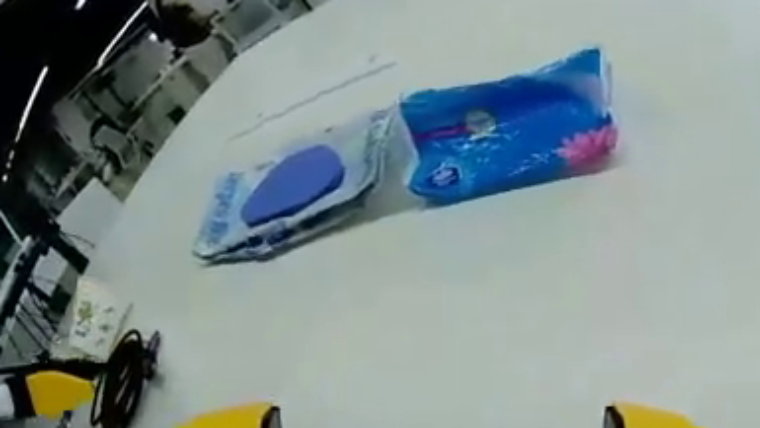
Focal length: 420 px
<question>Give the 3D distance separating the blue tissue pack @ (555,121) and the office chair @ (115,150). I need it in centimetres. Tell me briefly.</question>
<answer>About 532 cm, straight-line.</answer>
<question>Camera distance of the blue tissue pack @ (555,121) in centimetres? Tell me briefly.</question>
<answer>It's about 24 cm away.</answer>
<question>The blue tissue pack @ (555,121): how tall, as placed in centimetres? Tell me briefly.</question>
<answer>I'd say 4 cm.</answer>
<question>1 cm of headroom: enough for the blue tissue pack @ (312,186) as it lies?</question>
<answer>no</answer>
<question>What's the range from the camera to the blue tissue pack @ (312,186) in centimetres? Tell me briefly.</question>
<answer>31 cm or so.</answer>
